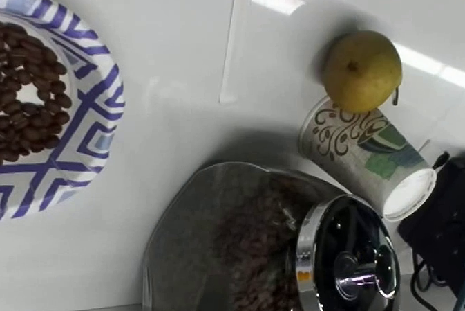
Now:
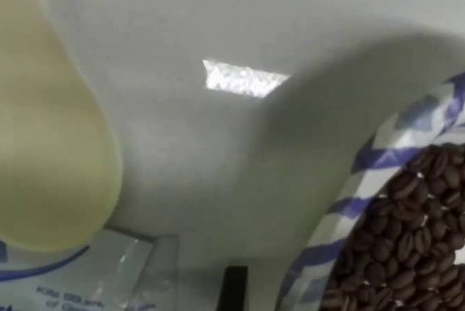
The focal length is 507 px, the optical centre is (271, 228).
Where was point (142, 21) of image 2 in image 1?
out of view
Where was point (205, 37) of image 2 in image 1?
out of view
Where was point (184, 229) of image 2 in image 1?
out of view
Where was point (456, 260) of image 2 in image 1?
[19, 98]
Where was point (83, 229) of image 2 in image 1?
out of view
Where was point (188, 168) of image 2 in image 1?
out of view
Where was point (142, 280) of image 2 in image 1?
out of view
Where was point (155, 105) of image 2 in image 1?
out of view
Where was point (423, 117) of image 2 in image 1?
out of view
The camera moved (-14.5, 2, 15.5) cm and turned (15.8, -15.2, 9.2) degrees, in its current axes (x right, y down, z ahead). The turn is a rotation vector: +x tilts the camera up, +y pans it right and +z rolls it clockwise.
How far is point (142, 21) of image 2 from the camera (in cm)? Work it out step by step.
Match in image 1: out of view, so can't triangulate
Depth by eye ~ 12.4 cm
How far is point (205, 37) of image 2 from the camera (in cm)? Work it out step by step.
Match in image 1: out of view, so can't triangulate
Depth by eye ~ 13.2 cm
